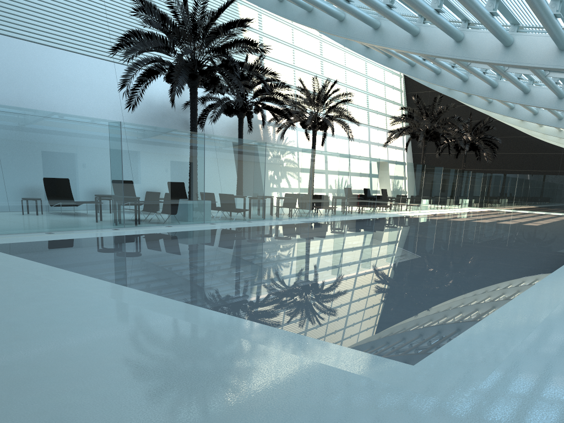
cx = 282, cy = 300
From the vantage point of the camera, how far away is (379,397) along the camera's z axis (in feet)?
10.5

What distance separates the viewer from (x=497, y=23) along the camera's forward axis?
8057mm

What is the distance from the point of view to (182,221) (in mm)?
14123

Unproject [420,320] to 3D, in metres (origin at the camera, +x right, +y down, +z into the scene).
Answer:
(1.52, 0.22, 5.26)

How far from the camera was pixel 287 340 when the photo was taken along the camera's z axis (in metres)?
4.37

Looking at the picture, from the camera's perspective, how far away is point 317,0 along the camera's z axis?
32.9 ft

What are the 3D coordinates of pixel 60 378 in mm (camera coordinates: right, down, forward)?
(-1514, 531, 3280)

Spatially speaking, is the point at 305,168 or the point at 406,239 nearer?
the point at 406,239

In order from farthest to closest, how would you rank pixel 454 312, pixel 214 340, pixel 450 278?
pixel 450 278 → pixel 454 312 → pixel 214 340

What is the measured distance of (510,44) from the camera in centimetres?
893

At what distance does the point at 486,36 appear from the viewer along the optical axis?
9.21 meters

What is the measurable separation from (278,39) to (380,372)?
93.2 feet

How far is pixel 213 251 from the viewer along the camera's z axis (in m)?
9.60

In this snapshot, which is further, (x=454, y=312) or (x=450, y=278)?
(x=450, y=278)

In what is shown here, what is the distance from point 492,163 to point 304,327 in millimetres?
38588

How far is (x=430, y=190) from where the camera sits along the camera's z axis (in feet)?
94.1

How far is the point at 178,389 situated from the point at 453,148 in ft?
124

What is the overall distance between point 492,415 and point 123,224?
37.2 ft

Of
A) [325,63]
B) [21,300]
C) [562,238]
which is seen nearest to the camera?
[21,300]

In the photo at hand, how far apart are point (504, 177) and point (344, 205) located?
21356 millimetres

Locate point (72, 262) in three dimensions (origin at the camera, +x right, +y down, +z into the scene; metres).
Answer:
(-3.38, -0.62, 7.77)

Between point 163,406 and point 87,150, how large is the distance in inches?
404

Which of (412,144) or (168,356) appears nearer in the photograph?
(168,356)
